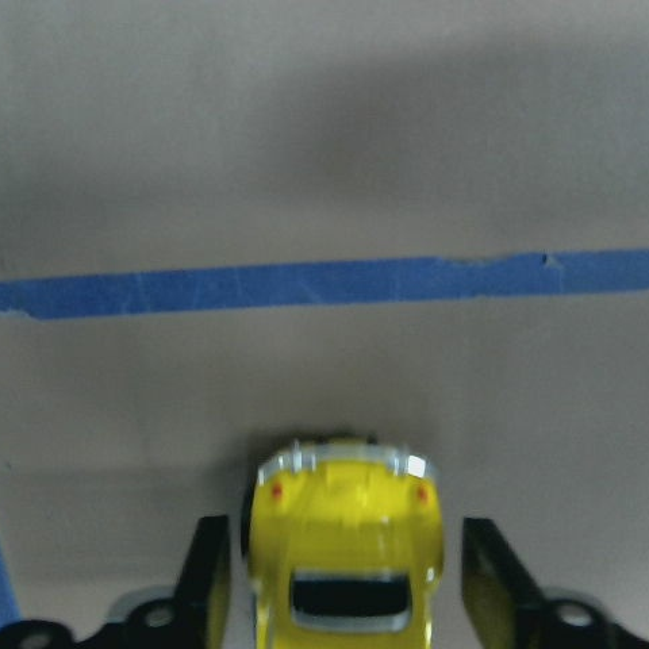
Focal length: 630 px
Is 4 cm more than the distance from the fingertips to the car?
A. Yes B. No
A
